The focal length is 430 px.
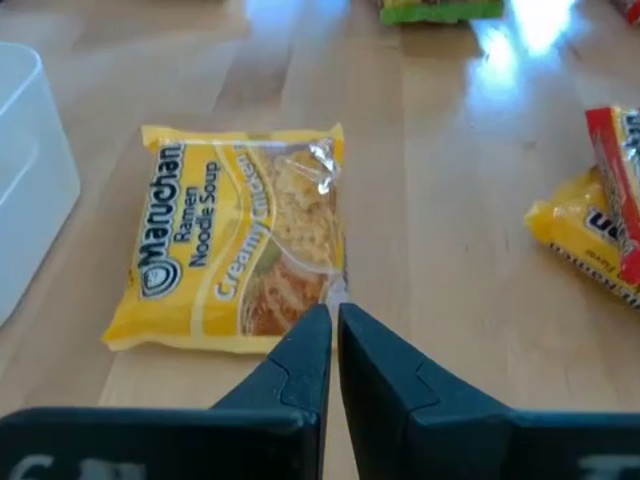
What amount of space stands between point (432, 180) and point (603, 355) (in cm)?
13.8

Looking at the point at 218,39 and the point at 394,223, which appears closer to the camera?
the point at 394,223

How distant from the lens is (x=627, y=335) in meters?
0.235

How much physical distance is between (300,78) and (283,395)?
335 millimetres

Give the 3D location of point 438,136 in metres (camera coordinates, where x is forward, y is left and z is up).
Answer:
(0.323, -0.085, 0.076)

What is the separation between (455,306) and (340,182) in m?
0.107

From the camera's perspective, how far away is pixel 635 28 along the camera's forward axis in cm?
44.4

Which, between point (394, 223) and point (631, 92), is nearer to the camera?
point (394, 223)

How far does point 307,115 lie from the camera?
328 millimetres

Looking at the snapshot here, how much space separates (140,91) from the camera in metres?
0.332

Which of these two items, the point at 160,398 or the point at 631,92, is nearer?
the point at 160,398

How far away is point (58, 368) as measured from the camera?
19.6cm

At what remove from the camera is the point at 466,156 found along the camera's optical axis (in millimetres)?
311

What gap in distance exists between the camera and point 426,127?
1.077 feet

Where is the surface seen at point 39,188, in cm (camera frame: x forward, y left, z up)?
(21.3, 14.6, 2.7)

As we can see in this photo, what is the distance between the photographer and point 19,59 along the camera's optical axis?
213mm

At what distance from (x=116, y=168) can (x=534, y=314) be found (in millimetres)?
268

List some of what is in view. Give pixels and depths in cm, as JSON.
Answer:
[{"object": "yellow packet", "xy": [240, 240], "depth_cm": 20.9}]
